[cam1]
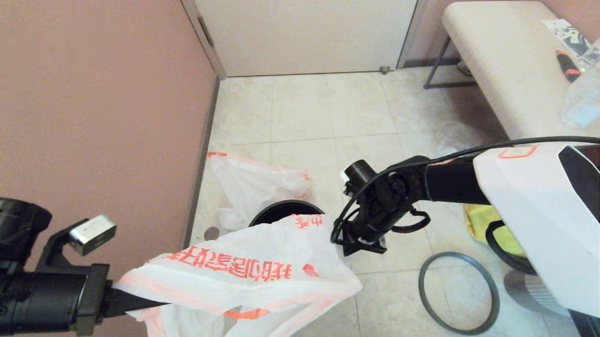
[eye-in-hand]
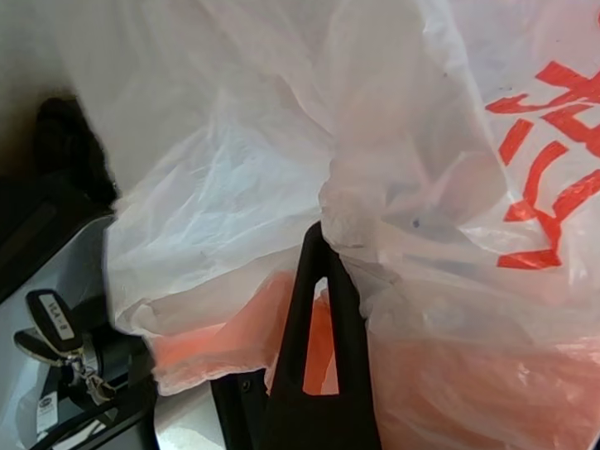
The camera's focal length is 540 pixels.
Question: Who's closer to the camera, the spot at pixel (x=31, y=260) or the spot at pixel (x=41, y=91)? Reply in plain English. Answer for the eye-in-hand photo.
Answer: Between the spot at pixel (x=31, y=260) and the spot at pixel (x=41, y=91), the lens is nearest to the spot at pixel (x=31, y=260).

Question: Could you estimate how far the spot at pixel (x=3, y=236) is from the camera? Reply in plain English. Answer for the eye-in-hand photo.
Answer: Seen from the camera, the spot at pixel (x=3, y=236) lies at a depth of 46.0 centimeters.

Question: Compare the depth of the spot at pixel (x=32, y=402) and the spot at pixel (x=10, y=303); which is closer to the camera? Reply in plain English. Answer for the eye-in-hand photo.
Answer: Looking at the spot at pixel (x=32, y=402) and the spot at pixel (x=10, y=303), what sits nearer the lens is the spot at pixel (x=10, y=303).

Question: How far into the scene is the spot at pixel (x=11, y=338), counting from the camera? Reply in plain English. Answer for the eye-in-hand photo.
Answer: From where the picture was taken, the spot at pixel (x=11, y=338) is about 45.1 centimeters away.

